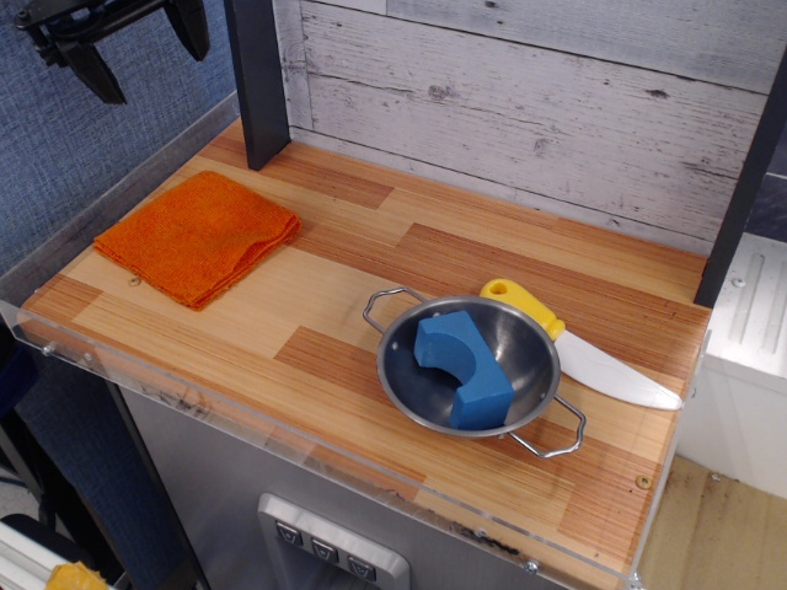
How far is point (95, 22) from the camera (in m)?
0.40
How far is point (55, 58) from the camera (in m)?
0.40
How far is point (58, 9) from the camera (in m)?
0.38
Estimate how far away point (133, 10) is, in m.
0.41
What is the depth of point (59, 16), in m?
0.38
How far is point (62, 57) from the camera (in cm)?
40.2
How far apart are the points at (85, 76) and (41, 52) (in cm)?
2.4
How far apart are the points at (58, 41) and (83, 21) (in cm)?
2.0
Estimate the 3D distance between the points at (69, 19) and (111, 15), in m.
0.02
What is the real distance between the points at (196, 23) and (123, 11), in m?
0.04
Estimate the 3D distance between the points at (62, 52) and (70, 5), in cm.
2.8
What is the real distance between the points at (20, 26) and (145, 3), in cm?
6.5
